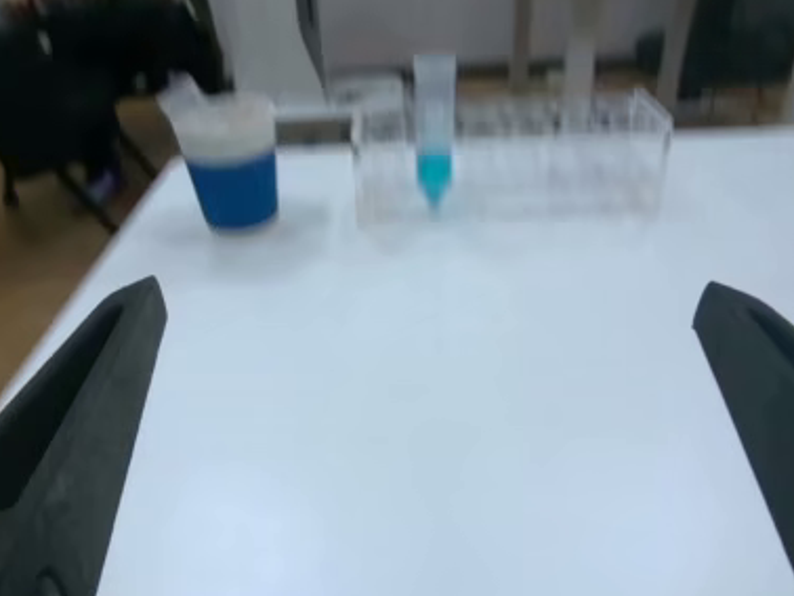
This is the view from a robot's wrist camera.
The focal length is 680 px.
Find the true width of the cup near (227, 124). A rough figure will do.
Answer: 7 cm
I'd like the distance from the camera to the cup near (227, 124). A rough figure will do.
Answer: 52 cm
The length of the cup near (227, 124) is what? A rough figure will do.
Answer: 11 cm
